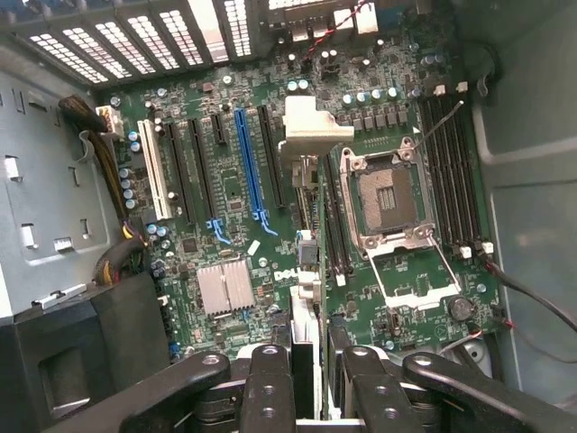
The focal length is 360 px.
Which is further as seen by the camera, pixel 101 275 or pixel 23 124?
pixel 101 275

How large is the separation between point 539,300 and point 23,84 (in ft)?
1.245

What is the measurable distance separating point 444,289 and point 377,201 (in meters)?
0.093

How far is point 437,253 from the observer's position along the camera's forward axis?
32.7 cm

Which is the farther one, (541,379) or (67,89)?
(541,379)

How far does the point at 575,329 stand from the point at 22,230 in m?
0.354

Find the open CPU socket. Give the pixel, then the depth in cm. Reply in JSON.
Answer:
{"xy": [390, 203], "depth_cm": 32.1}

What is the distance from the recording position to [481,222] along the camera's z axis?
0.326m

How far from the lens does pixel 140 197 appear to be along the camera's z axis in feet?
1.028

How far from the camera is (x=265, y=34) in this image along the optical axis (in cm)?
29.7

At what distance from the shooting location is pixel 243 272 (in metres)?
0.312

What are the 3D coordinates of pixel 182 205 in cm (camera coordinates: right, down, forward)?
(-9.2, -1.4, 31.0)

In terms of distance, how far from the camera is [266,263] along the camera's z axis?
31.9 centimetres

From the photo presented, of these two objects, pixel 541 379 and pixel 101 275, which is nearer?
pixel 101 275

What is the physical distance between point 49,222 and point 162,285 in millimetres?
122

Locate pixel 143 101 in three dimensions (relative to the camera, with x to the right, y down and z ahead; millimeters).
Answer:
(-127, -106, 312)

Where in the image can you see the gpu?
(306,298)

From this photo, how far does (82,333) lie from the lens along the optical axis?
0.196m

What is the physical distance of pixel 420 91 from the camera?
31.8cm
